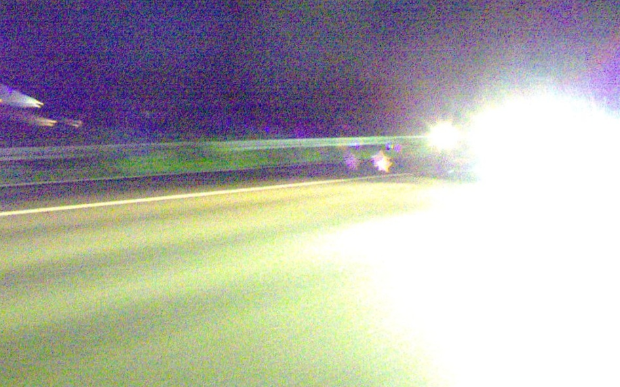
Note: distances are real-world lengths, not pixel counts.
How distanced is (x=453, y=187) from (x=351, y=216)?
17.2ft

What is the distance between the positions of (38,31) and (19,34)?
0.68 meters

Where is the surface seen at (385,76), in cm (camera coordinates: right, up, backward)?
(393, 596, -3535)

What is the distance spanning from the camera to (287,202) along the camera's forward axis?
37.9 ft

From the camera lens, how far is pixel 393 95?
35.0m

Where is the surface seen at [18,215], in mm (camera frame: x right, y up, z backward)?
(-4322, -364, -9224)

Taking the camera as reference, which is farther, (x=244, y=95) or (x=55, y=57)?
(x=244, y=95)

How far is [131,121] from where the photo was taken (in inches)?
793

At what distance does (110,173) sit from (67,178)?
1.50 metres

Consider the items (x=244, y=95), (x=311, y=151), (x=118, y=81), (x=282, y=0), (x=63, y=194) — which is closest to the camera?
(x=63, y=194)

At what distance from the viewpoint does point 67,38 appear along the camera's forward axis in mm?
18860

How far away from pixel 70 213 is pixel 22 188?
368 centimetres

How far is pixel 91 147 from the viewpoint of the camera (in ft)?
53.2

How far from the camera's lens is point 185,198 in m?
11.9

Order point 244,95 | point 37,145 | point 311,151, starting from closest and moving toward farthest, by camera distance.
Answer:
point 37,145 → point 311,151 → point 244,95

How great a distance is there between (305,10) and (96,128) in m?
11.8

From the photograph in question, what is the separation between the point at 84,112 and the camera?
19.8m

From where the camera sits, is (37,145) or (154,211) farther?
(37,145)

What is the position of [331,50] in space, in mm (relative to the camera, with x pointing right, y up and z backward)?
(953, 5965, -28642)

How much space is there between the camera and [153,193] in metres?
12.4

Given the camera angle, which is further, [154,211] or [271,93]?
[271,93]

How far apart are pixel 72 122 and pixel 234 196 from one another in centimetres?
845

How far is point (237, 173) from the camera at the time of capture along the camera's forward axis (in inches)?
677
